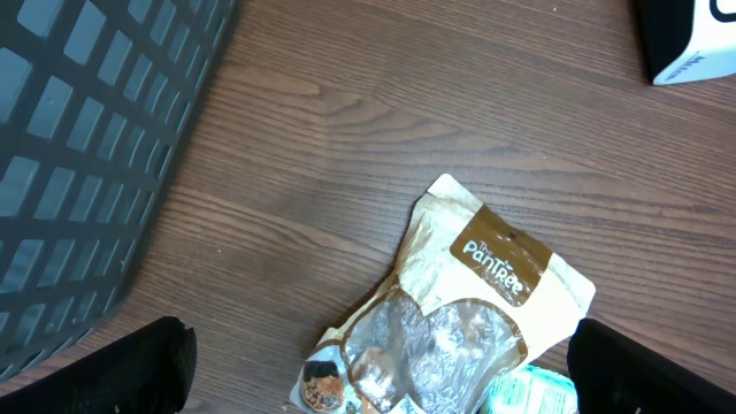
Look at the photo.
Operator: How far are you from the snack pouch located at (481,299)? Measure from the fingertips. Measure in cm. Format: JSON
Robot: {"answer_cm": 21.3}
